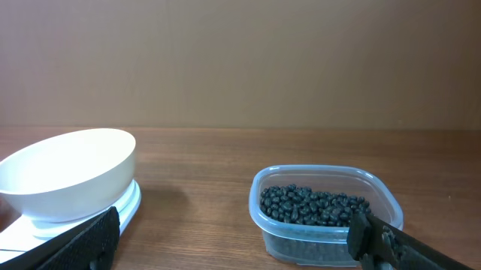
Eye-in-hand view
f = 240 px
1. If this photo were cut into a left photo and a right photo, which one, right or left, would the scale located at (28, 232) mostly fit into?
left
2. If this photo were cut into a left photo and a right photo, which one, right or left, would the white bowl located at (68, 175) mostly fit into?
left
